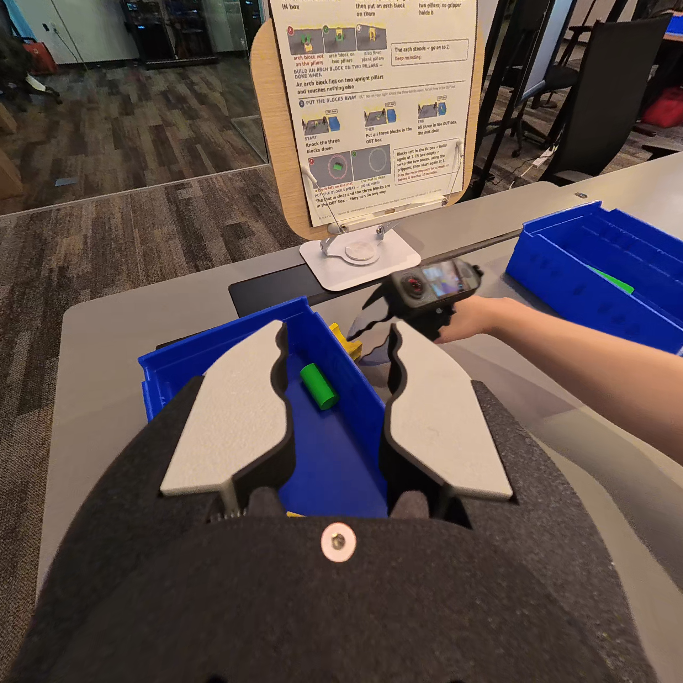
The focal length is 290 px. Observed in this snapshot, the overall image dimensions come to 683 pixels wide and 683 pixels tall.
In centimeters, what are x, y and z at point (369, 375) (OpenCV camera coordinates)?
(4.2, 5.1, 43.9)

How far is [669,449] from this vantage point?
10.89 inches

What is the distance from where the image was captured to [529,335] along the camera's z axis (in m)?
0.33

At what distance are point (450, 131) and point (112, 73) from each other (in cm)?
680.5

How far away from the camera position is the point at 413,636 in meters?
0.04

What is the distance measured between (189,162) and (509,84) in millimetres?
2886

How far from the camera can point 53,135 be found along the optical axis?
2942mm

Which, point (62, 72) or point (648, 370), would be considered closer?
point (648, 370)

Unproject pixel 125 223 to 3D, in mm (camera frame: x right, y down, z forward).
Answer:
(-1480, -809, 1966)

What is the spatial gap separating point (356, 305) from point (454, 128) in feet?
1.03

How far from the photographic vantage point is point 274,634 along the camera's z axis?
4.0cm

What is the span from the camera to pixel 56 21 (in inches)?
165.74

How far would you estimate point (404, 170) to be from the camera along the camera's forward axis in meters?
0.44

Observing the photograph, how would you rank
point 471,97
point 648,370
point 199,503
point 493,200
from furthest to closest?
point 493,200 → point 471,97 → point 648,370 → point 199,503

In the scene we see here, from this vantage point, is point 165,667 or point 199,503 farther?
point 199,503

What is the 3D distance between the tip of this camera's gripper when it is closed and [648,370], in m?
0.32

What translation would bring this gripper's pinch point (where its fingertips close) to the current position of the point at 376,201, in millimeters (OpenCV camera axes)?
(55, -208, 297)

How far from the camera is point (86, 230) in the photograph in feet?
6.27

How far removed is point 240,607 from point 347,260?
58.4 centimetres

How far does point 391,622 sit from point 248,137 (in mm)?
3750

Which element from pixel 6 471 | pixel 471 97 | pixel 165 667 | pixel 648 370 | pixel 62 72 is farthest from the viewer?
pixel 62 72

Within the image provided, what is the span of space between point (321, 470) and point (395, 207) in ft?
1.32

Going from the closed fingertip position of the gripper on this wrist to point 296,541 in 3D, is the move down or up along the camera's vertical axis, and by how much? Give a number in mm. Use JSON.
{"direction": "down", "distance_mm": 42}

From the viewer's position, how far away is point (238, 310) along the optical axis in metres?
0.51

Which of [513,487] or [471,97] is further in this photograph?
[471,97]

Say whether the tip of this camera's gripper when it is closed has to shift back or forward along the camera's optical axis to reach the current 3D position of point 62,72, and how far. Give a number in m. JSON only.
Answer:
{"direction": "forward", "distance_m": 4.399}

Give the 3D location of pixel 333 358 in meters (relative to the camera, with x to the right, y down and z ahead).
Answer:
(-0.010, 0.022, 0.368)
